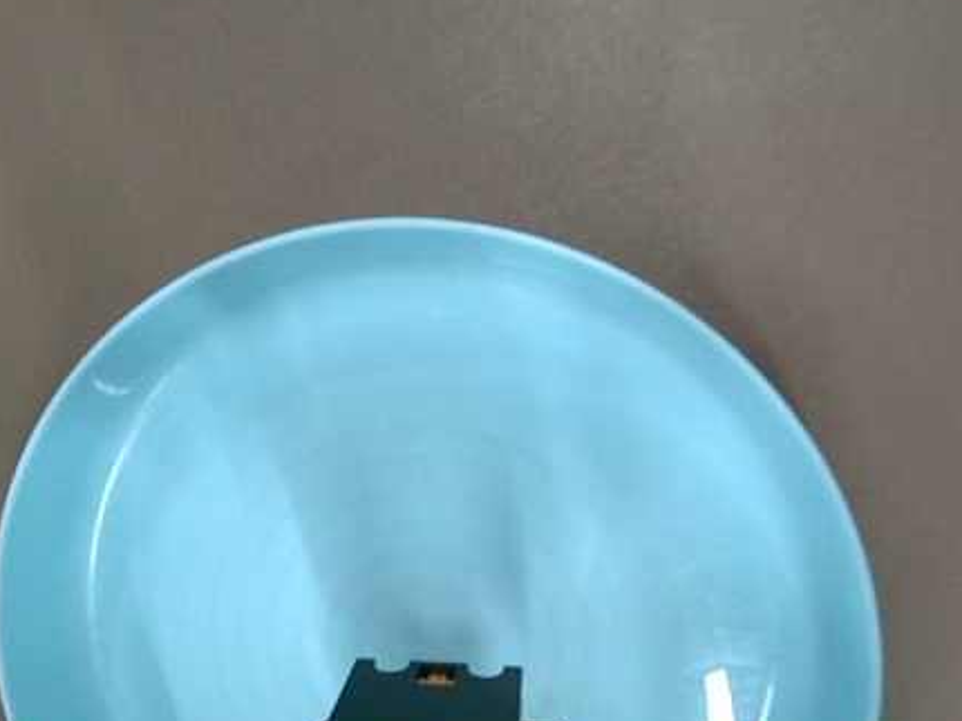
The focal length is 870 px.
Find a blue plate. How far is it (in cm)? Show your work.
Location: (394, 442)
Endpoints: (1, 536), (863, 550)
Apparent size = √((863 − 1)² + (550 − 536)²) = 862 px
Physical size ≈ 17.6 cm
Distance = focal length × physical size / apparent size = 870 × 17.6 / 862 = 17.8 cm
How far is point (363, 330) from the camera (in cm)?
18.0
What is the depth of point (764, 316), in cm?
17.6
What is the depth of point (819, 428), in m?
0.179
